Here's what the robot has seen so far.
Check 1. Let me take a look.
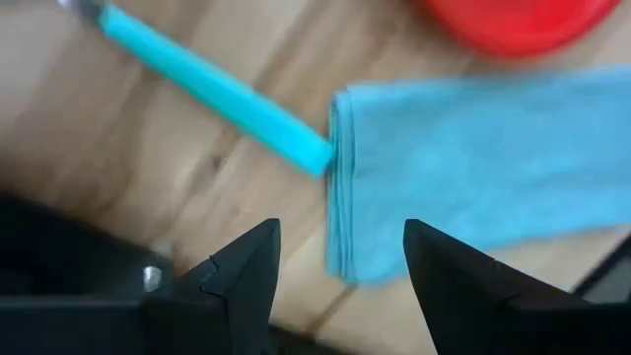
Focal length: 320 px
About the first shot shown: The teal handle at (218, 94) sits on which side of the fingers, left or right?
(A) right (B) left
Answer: B
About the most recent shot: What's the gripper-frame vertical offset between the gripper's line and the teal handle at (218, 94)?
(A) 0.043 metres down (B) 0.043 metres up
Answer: B
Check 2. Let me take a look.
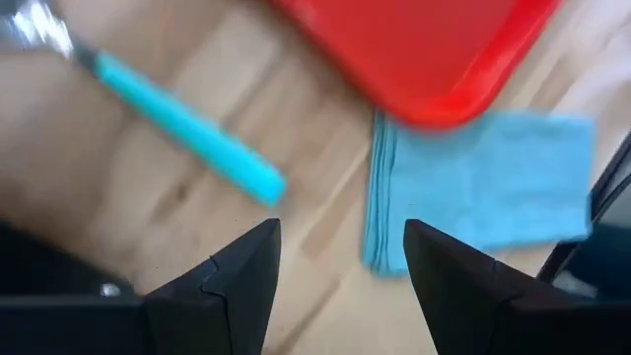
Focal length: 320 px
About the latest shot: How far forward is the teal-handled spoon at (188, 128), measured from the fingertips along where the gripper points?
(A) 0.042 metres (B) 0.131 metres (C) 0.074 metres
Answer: C
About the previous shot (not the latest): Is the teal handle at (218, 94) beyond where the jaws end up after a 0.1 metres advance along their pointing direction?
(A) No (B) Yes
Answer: A
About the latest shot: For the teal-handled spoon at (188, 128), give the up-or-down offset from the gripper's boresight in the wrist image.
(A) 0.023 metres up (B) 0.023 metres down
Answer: A
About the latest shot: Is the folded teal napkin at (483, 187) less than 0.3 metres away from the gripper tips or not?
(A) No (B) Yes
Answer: B
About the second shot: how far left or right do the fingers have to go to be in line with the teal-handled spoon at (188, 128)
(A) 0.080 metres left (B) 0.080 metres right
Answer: A
